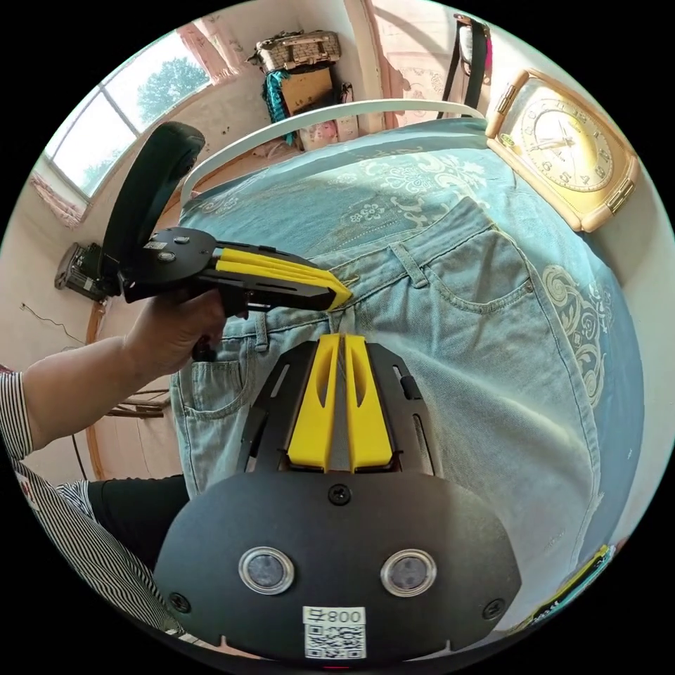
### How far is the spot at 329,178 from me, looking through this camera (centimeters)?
About 47.1 centimeters.

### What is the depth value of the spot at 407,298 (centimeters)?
Looks like 33.2 centimeters.

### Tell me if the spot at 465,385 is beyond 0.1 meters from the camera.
Yes

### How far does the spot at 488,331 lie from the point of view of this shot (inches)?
Somewhere near 11.3 inches.

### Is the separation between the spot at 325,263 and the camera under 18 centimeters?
No

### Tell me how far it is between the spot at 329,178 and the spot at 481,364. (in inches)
Around 24.6 inches.

